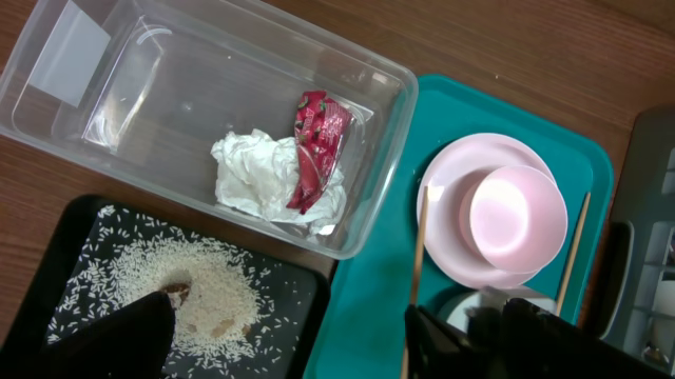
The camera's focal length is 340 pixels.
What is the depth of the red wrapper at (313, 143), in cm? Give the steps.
True size ≈ 12.2 cm
Endpoints: (292, 208), (329, 98)
Size in the image = √((329 - 292)² + (208 - 98)²) = 116 px
Depth = focal length · true size / size in the image = 340 · 12.2 / 116 = 35.8 cm
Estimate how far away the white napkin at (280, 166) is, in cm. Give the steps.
True size ≈ 8.9 cm
Endpoints: (265, 219), (290, 137)
Size in the image = √((290 - 265)² + (219 - 137)²) = 86 px
Depth = focal length · true size / size in the image = 340 · 8.9 / 86 = 35.2 cm
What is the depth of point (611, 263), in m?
0.440
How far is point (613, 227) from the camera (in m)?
0.446
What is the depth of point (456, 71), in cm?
43.3
